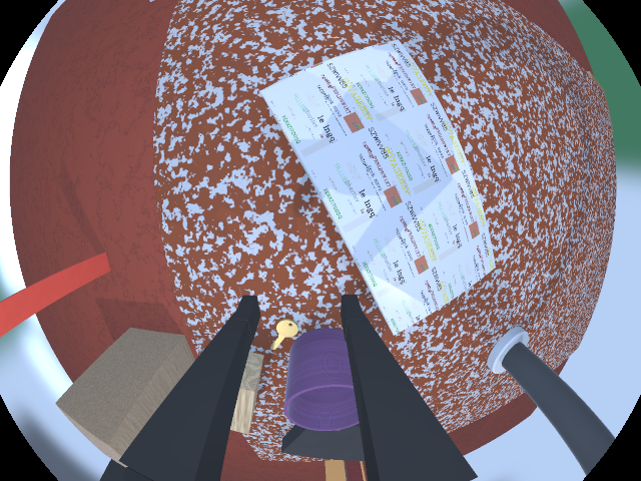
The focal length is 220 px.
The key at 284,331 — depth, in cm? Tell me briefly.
The distance between the lens and the key at 284,331 is 21.6 cm.

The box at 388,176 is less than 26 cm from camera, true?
yes

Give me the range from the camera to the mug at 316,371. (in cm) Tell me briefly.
Relative to the camera, the mug at 316,371 sits at a depth of 16.0 cm.

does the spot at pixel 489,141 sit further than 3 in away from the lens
yes

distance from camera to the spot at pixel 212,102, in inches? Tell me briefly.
The distance between the lens and the spot at pixel 212,102 is 6.5 in.

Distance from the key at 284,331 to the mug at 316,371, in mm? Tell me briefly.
The mug at 316,371 and the key at 284,331 sit about 67 mm from each other.

